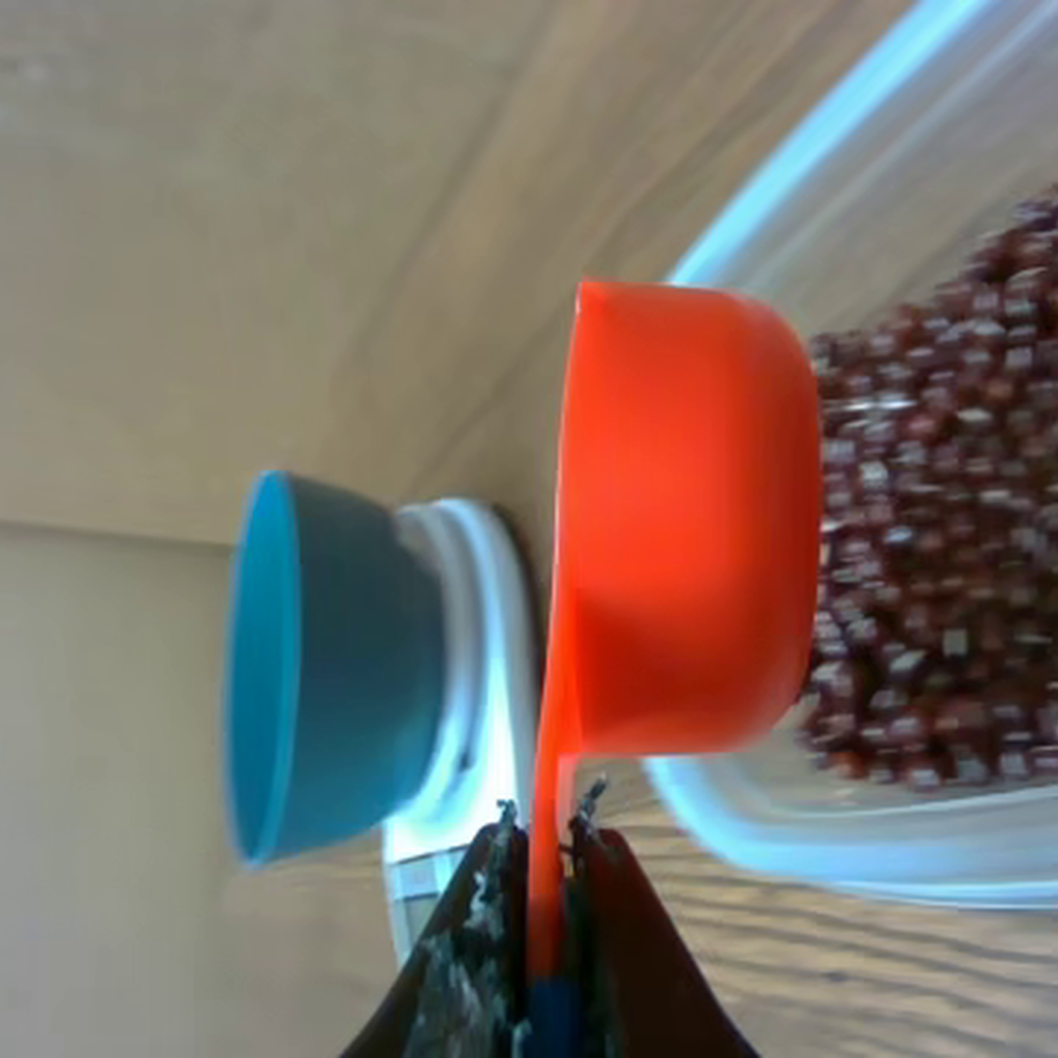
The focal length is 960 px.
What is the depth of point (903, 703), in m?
0.175
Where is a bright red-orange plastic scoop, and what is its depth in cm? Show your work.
Location: (689, 465)
Opposite edges: (551, 628), (806, 647)
Size in pixels = sqrt((806 - 551)**2 + (647 - 628)**2) = 256 px
True size ~ 2.8 cm
Distance from the camera = focal length * true size / size in pixels = 960 * 2.8 / 256 = 10.5 cm
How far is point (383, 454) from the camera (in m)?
0.638
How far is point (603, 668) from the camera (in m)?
0.101
